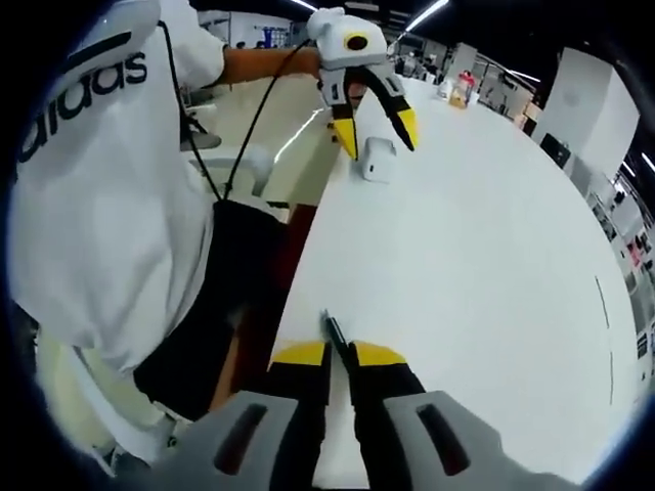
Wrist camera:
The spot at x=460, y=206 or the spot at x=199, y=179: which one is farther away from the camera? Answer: The spot at x=199, y=179.
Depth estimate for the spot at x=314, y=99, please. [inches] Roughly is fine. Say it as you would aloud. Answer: One hundred five inches.
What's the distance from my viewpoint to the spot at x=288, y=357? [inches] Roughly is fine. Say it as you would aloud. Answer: Three inches.
